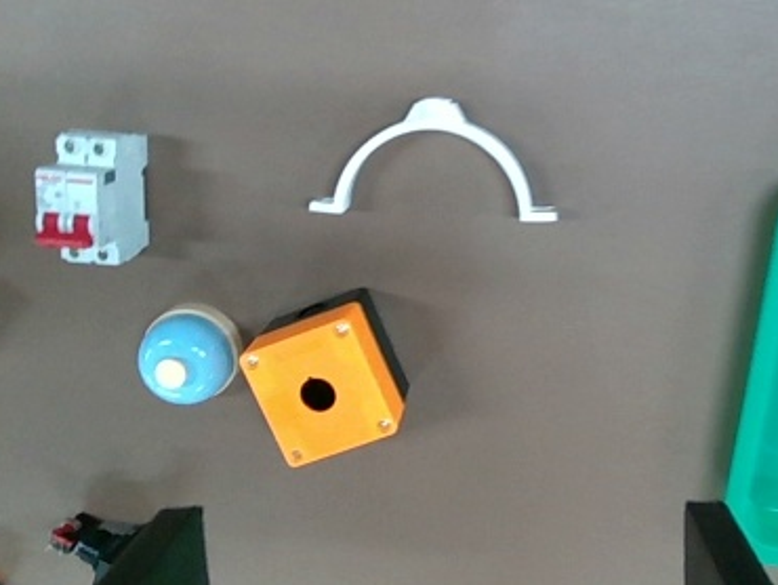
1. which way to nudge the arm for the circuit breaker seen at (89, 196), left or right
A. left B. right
A
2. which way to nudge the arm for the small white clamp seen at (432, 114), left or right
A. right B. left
B
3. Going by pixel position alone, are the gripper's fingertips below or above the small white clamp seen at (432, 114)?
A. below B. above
A
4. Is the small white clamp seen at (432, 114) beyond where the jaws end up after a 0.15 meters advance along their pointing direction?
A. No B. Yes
B
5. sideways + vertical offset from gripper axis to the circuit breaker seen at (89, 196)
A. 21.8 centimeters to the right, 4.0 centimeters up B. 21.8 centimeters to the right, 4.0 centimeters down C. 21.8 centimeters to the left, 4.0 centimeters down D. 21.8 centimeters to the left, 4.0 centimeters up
D
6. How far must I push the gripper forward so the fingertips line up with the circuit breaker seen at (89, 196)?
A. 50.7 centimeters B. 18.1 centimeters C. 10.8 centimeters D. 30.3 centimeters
D
